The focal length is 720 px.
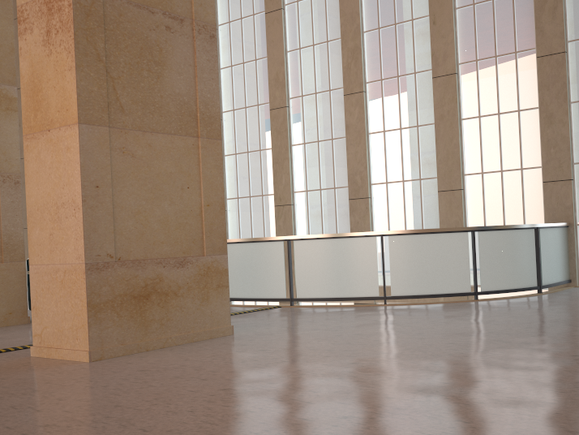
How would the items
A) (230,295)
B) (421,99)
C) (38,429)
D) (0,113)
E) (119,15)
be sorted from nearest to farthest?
(38,429) < (119,15) < (0,113) < (230,295) < (421,99)

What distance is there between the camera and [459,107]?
71.1ft

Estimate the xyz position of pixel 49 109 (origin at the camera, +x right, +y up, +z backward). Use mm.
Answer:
(-3685, 1657, -11175)

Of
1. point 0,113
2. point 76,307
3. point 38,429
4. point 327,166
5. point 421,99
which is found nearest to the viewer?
point 38,429

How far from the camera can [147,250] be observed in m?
11.6

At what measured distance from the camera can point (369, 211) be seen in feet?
77.3

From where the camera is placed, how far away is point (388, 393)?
7.40 metres

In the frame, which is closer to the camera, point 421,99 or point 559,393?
point 559,393

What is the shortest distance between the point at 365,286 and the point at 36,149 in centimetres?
860

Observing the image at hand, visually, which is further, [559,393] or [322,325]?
[322,325]

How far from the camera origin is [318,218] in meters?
25.1

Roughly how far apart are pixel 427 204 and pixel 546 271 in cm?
516

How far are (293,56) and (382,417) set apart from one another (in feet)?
68.0

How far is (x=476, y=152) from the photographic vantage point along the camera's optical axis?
70.1 ft

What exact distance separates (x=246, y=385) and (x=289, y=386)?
56 cm

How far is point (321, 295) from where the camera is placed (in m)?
17.5

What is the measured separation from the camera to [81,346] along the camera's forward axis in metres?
10.7

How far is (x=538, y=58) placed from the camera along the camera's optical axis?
20.1m

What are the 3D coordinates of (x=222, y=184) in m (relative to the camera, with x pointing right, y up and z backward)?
(-1.20, 0.59, -13.01)

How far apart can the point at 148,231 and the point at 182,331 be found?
5.88 feet

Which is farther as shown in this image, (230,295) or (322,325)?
(230,295)

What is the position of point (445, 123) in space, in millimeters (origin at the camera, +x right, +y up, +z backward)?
(4761, 2852, -21837)

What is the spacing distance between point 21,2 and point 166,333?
5.75m
